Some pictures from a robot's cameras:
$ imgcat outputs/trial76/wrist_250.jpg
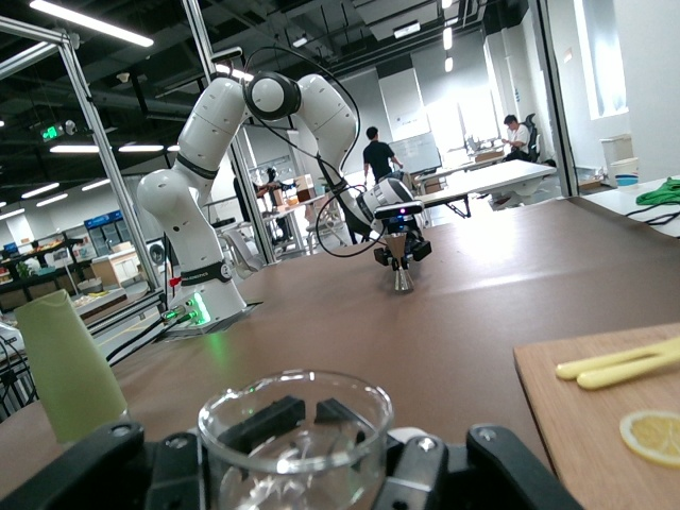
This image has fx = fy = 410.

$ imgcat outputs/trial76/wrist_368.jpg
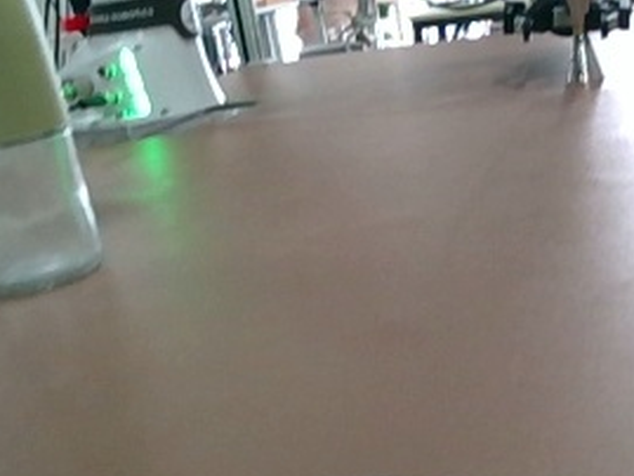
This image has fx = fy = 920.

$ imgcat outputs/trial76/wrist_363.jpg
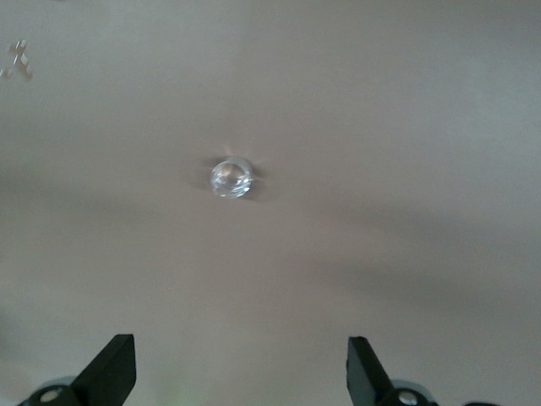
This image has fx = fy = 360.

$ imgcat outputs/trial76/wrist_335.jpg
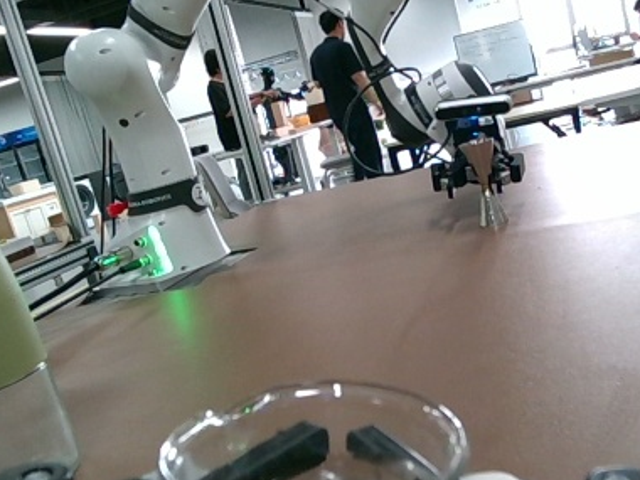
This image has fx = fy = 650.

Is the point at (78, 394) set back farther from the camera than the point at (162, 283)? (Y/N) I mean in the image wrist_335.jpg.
N.
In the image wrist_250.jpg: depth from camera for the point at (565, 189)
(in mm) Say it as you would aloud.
One thousand three hundred seventy-one millimetres.
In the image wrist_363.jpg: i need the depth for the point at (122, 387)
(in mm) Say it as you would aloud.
One hundred thirty-five millimetres.
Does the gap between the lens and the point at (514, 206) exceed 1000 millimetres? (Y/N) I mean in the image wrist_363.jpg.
N.
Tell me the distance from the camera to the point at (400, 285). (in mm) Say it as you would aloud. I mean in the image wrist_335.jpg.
Seven hundred twenty-four millimetres.
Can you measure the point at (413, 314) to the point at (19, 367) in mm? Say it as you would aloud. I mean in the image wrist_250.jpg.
One thousand three hundred thirty-four millimetres.
